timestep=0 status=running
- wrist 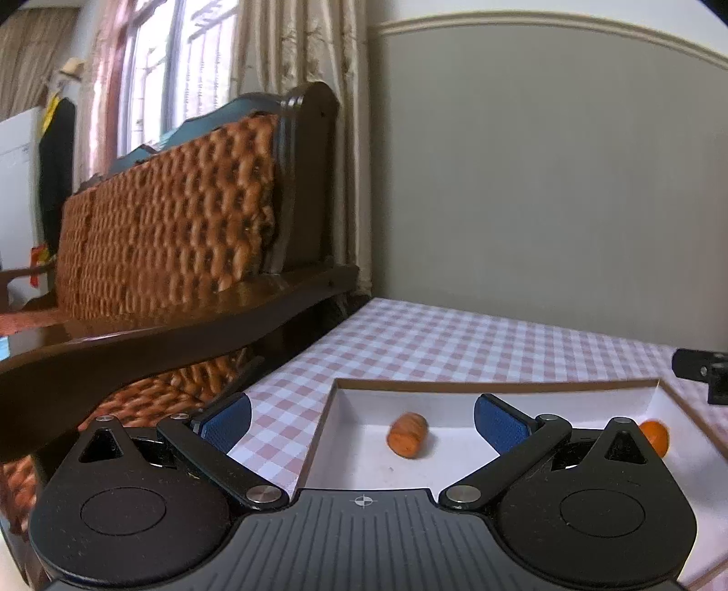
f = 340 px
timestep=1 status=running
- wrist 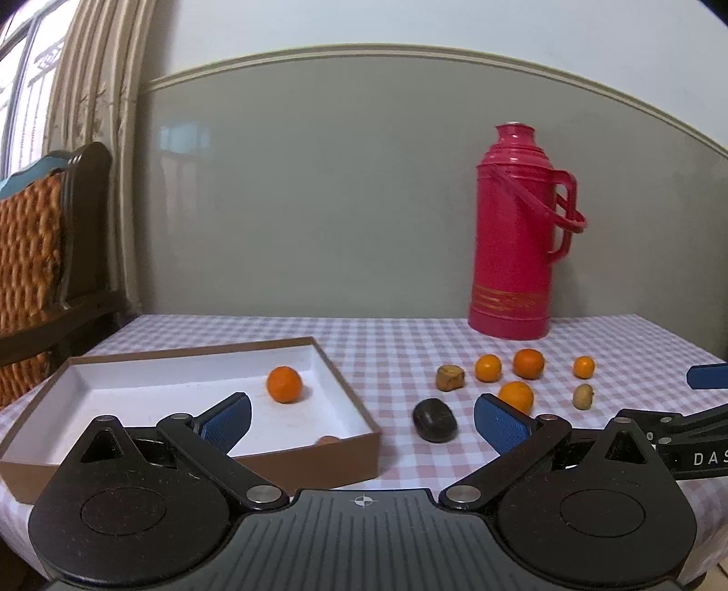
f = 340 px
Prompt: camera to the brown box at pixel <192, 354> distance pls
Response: It's about 360 mm away.

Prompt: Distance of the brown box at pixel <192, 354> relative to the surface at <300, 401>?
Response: Just about 142 mm.

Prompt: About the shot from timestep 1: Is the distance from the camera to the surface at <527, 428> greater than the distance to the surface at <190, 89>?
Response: no

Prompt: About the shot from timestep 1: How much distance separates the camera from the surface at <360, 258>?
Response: It's about 647 mm away.

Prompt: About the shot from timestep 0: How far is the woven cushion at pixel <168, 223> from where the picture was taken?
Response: I'd say 605 mm.

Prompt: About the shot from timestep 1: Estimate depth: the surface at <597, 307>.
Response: I'd say 654 mm.

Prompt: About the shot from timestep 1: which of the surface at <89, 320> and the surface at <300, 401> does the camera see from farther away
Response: Probably the surface at <89, 320>.

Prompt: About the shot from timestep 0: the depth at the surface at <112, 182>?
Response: Somewhere near 799 mm.

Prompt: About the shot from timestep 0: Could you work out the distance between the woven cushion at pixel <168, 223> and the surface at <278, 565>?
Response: Around 724 mm.

